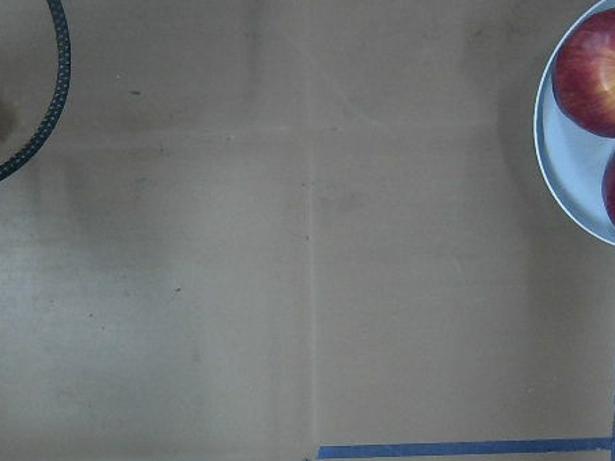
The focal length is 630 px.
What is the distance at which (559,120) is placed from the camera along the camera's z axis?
1.452ft

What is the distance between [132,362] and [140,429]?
2.04 inches

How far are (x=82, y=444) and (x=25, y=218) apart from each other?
0.17 metres

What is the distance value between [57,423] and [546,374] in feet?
1.20

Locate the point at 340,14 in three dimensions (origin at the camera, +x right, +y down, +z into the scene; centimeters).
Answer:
(2.3, -14.8, 44.0)

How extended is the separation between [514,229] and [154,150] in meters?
0.26

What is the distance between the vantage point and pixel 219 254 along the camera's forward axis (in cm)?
45.4

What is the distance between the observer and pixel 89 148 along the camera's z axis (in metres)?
0.44

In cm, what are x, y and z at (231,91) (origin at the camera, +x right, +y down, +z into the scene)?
(-5.3, -9.6, 44.3)

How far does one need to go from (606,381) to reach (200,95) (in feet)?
1.20

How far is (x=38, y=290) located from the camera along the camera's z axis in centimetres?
45.1

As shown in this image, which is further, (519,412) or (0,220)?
(519,412)

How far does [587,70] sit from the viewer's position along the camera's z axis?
1.272ft

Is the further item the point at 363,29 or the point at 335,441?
the point at 335,441

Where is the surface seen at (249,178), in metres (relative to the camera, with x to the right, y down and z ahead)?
(-0.041, -0.037, 0.449)

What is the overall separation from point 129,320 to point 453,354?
0.24 meters

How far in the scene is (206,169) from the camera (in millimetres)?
448

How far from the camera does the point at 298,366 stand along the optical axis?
0.46 meters

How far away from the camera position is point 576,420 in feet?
1.56

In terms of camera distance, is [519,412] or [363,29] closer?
[363,29]

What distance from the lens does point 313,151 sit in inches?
17.68
